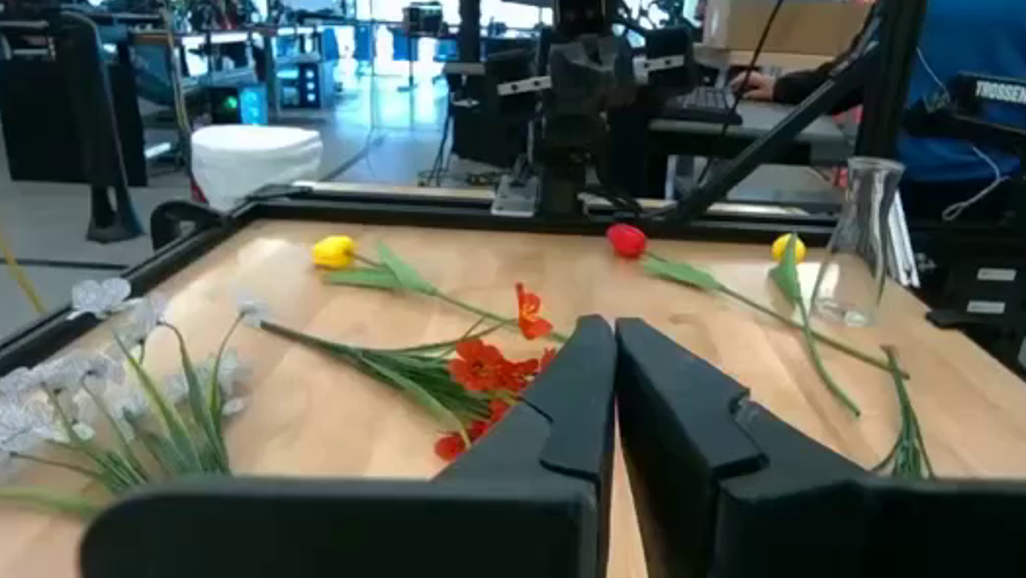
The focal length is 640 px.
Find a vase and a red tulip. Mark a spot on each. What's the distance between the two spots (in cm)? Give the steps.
Vase: at (848, 290), depth ≈ 57.7 cm
Red tulip: at (625, 238), depth ≈ 68.6 cm
Difference in the image plane ≈ 19.9 cm
Depth difference = 68.6 - 57.7 = 10.9 cm
Straight-line distance = sqrt(difference in the image plane^2 + depth difference^2) = sqrt(19.9^2 + 10.9^2) = 22.7 cm
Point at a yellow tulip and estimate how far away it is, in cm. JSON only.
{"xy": [335, 249], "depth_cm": 61.8}
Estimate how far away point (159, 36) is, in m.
3.551
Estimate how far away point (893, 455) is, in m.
0.381
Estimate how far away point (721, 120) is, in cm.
118.3
